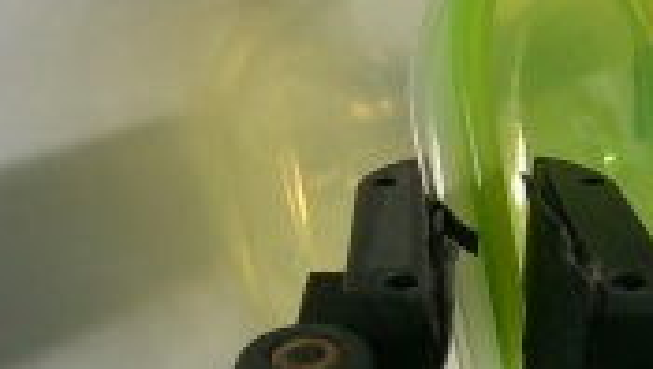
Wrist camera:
(1) Find the distance between the point at (292, 87) and the camera. Use a full sentence.
Solution: The photo places the point at (292, 87) at a depth of 17.4 cm.
(2) What distance separates the point at (139, 262) from the camera? Use a full sentence.
Solution: From the viewpoint of this photo, the point at (139, 262) is 13.9 cm away.
(3) Depth check: which is nearer the camera, the point at (110, 169) or the point at (416, 355)? Use a full sentence.
Solution: In the comparison between the point at (110, 169) and the point at (416, 355), the closer to the camera is the point at (416, 355).
(4) Find out if the point at (281, 300) is farther than 10 cm from the camera
Reply YES or NO.
Solution: YES.
(5) I'd like to know the distance between the point at (139, 262) and the point at (95, 314). Use a full sentence.
Solution: The 3D distance between the point at (139, 262) and the point at (95, 314) comes to 1.2 cm.
(6) How far is the point at (151, 50) from me, looking through this camera? Use a full sentence.
Solution: By my estimate, the point at (151, 50) is 15.1 cm from the camera.
